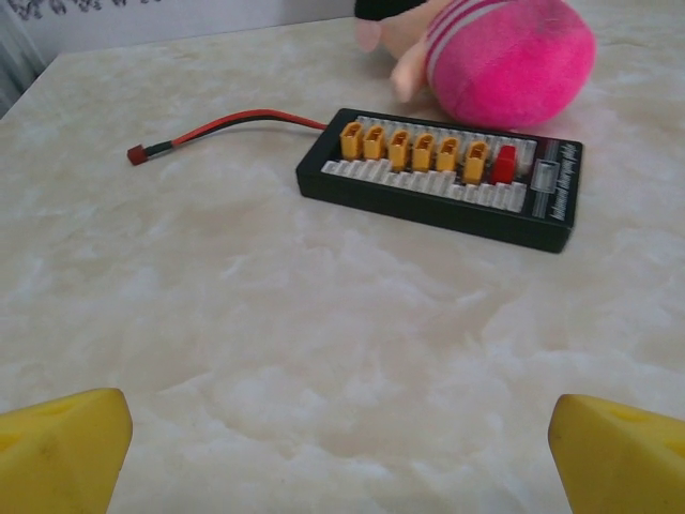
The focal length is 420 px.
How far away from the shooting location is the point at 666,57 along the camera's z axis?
11.79 inches

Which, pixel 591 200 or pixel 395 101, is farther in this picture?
pixel 395 101

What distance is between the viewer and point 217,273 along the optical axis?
0.711ft

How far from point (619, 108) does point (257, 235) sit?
24.3cm

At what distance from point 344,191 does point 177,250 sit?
0.097 meters

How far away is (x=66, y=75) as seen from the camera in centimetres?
39.7

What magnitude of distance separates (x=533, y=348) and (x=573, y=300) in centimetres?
3.2

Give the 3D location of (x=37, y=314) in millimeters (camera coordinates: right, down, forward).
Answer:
(-152, 27, 213)

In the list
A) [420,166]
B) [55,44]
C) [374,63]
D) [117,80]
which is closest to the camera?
[420,166]

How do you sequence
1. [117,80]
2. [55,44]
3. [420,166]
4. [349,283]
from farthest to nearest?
[55,44] → [117,80] → [420,166] → [349,283]

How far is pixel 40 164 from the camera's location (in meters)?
0.303

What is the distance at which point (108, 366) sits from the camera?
0.189 metres

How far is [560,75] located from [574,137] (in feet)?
0.153

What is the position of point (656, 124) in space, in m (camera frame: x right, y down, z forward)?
(0.195, -0.083, 0.253)

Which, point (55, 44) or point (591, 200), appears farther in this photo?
point (55, 44)

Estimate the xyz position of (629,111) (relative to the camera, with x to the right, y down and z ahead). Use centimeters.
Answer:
(18.7, -9.4, 26.5)

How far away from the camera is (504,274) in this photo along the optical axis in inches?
7.73

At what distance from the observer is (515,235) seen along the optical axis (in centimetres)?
20.2

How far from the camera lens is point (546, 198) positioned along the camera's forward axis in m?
0.200

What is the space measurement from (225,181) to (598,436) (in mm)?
237

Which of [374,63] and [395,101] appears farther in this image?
[374,63]

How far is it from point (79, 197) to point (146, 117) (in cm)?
9.3

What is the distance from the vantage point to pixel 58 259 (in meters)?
0.237
